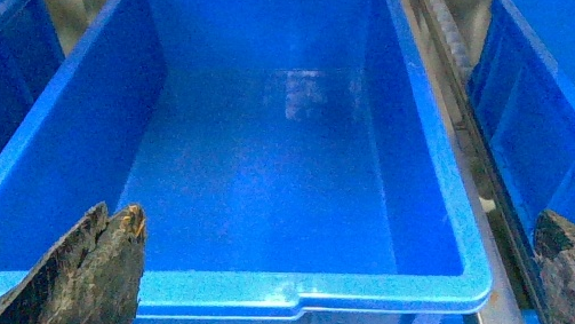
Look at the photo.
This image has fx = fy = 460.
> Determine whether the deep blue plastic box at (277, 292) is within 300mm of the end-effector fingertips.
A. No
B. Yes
B
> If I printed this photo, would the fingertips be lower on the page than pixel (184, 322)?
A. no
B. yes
A
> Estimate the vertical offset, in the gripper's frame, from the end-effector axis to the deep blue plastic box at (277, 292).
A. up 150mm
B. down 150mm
B
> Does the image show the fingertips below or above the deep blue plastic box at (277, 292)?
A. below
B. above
B
